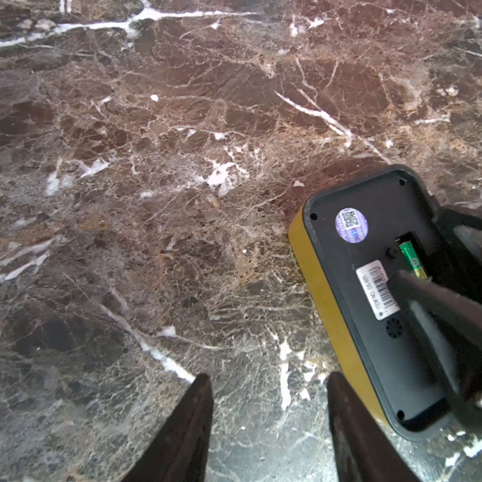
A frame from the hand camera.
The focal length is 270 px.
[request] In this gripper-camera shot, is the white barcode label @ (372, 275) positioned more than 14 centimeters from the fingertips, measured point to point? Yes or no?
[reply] No
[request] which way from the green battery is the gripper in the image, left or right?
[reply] Left
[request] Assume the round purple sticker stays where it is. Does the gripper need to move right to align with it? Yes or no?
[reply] Yes
